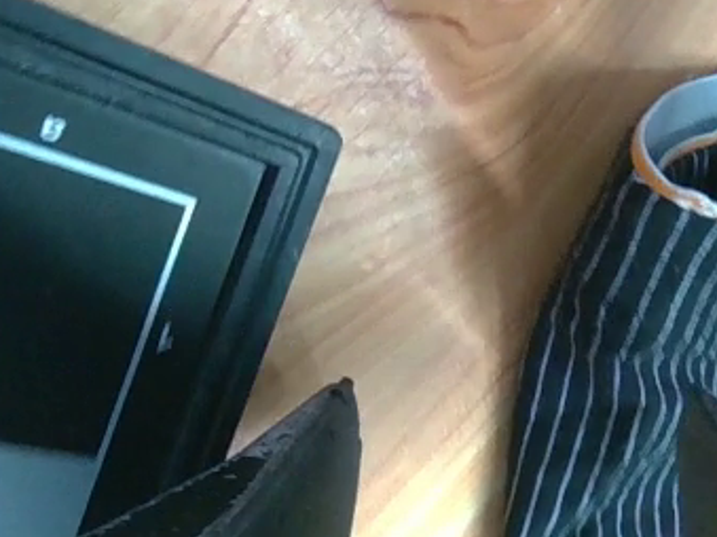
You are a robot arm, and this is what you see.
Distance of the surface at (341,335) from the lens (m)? 0.159 m
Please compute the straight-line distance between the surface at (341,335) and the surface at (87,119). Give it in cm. 6.1 cm
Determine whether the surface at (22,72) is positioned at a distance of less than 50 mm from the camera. No
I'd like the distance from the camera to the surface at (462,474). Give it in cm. 17.9 cm
